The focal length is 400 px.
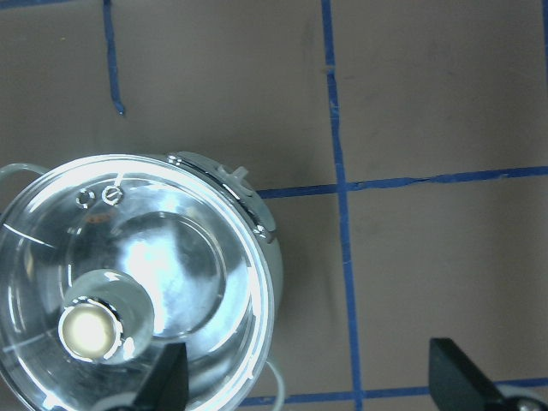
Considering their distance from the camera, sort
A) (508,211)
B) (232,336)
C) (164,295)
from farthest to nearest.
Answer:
(508,211)
(164,295)
(232,336)

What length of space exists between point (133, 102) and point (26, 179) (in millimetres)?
151

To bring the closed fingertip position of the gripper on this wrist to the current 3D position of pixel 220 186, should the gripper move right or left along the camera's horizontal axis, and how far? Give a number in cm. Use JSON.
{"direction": "left", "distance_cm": 5.9}

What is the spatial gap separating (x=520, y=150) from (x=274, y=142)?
26.7 centimetres

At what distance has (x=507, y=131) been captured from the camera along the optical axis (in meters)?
0.427

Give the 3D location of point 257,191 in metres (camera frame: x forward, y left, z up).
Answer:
(0.439, 0.024, 0.013)

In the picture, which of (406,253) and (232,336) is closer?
(232,336)

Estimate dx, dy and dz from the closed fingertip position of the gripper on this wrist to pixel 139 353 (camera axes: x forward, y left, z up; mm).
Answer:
(126, 112, -49)

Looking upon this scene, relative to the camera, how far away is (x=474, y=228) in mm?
433

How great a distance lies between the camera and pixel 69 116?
0.444 metres

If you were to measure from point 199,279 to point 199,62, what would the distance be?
236 millimetres

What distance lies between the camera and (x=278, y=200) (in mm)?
440

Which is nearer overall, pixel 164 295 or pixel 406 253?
pixel 164 295

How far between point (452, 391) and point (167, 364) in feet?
0.301

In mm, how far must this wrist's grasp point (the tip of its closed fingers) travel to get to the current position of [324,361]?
315

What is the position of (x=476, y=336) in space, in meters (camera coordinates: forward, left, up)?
(0.440, -0.220, -0.150)

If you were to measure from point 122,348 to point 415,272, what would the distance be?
309 millimetres

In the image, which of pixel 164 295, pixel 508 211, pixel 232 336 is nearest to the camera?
pixel 232 336

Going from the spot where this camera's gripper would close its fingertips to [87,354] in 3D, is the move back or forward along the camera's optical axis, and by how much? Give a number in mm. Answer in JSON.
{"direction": "forward", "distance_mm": 104}

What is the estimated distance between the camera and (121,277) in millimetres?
296

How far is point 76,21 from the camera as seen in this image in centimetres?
43.8

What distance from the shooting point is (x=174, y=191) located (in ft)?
1.165

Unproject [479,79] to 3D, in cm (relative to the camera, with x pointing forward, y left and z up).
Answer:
(42.5, -21.5, 13.3)

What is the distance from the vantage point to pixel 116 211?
37.5 centimetres

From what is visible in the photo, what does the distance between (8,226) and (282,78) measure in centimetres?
29.5

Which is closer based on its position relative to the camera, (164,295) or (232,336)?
(232,336)

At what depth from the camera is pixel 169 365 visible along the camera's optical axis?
0.413ft
